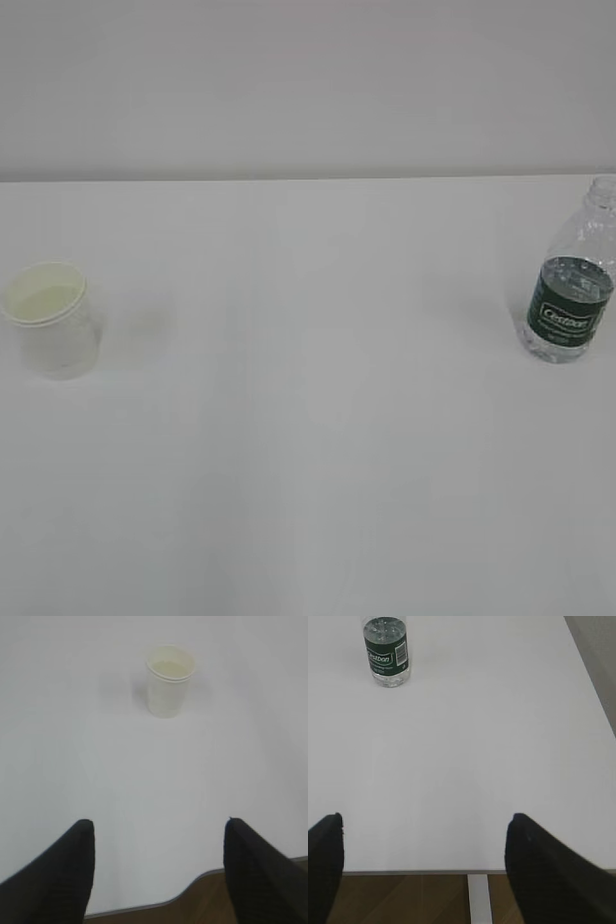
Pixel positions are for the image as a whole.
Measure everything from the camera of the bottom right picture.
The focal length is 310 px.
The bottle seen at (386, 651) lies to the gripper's left.
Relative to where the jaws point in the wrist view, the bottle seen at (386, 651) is 2.9cm up.
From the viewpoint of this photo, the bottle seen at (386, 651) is 41.4cm away.
